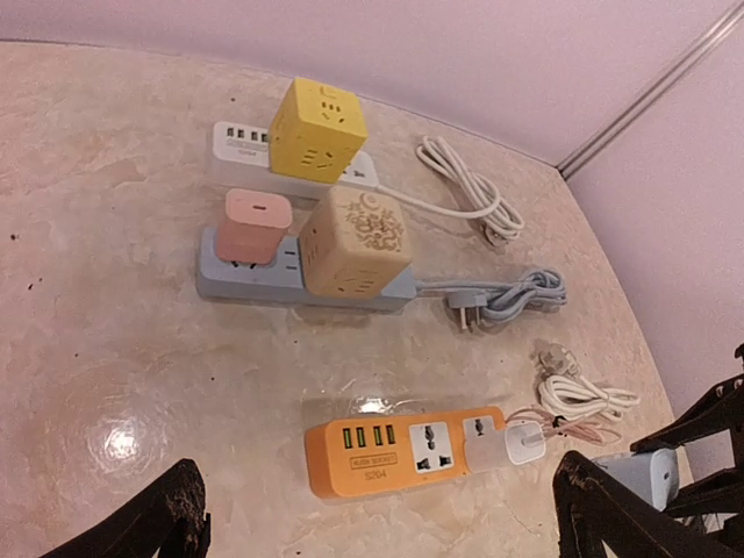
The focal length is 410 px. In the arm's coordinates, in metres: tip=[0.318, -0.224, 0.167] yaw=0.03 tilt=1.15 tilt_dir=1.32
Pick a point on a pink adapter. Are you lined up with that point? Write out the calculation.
Pink adapter: at (254, 223)
Spot straight below the gripper: (232, 504)
Offset right in the image ~ -0.025 m (measured parallel to the ground, though from here the point appears right of the landing spot)
Offset up in the image ~ 0.152 m
Image right, in the arm's axes = (cos(yaw), sin(yaw)) = (cos(0.03), sin(0.03)) = (1.000, 0.030)
Image up, in the arm's axes = (-sin(yaw), cos(yaw)) = (-0.030, 1.000)
Move = offset right * image right + offset up * image up = -0.025 * (1.000, 0.030) + 0.152 * (-0.030, 1.000) = (-0.030, 0.151) m
Target = tip + move = (0.318, -0.224) + (-0.030, 0.151) = (0.288, -0.073) m
Length of the move = sqrt((-0.030)**2 + 0.151**2) = 0.154 m
Lined up (within 0.02 m)? 0.154 >= 0.02, so no
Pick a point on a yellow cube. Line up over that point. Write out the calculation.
Yellow cube: at (320, 128)
Spot straight below the gripper: (232, 504)
Offset right in the image ~ 0.001 m
Offset up in the image ~ 0.243 m
Image right, in the arm's axes = (cos(yaw), sin(yaw)) = (cos(0.03), sin(0.03)) = (1.000, 0.030)
Image up, in the arm's axes = (-sin(yaw), cos(yaw)) = (-0.030, 1.000)
Move = offset right * image right + offset up * image up = 0.001 * (1.000, 0.030) + 0.243 * (-0.030, 1.000) = (-0.006, 0.243) m
Target = tip + move = (0.318, -0.224) + (-0.006, 0.243) = (0.312, 0.019) m
Length of the move = sqrt((-0.006)**2 + 0.243**2) = 0.243 m
Lined up before the move (within 0.02 m)? 0.243 >= 0.02, so no
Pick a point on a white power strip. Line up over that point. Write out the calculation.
White power strip: at (238, 142)
Spot straight below the gripper: (232, 504)
Offset right in the image ~ -0.049 m
Offset up in the image ~ 0.266 m
Image right, in the arm's axes = (cos(yaw), sin(yaw)) = (cos(0.03), sin(0.03)) = (1.000, 0.030)
Image up, in the arm's axes = (-sin(yaw), cos(yaw)) = (-0.030, 1.000)
Move = offset right * image right + offset up * image up = -0.049 * (1.000, 0.030) + 0.266 * (-0.030, 1.000) = (-0.057, 0.265) m
Target = tip + move = (0.318, -0.224) + (-0.057, 0.265) = (0.261, 0.041) m
Length of the move = sqrt((-0.057)**2 + 0.265**2) = 0.271 m
Lined up before the move (within 0.02 m)? 0.271 >= 0.02, so no
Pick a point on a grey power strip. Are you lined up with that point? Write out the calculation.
Grey power strip: at (250, 281)
Spot straight below the gripper: (232, 504)
Offset right in the image ~ -0.012 m (measured parallel to the ground, though from here the point appears right of the landing spot)
Offset up in the image ~ 0.139 m
Image right, in the arm's axes = (cos(yaw), sin(yaw)) = (cos(0.03), sin(0.03)) = (1.000, 0.030)
Image up, in the arm's axes = (-sin(yaw), cos(yaw)) = (-0.030, 1.000)
Move = offset right * image right + offset up * image up = -0.012 * (1.000, 0.030) + 0.139 * (-0.030, 1.000) = (-0.016, 0.139) m
Target = tip + move = (0.318, -0.224) + (-0.016, 0.139) = (0.302, -0.085) m
Length of the move = sqrt((-0.016)**2 + 0.139**2) = 0.140 m
Lined up (within 0.02 m)? 0.140 >= 0.02, so no
